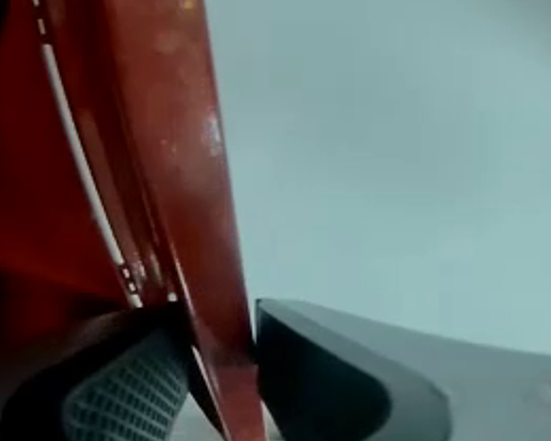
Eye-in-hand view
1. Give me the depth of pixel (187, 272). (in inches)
Approx. 3 inches.
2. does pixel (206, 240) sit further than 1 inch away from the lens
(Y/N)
Y.
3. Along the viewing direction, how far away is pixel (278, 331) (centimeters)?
Approx. 10 centimeters.
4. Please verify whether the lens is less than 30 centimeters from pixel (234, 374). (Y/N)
Y.
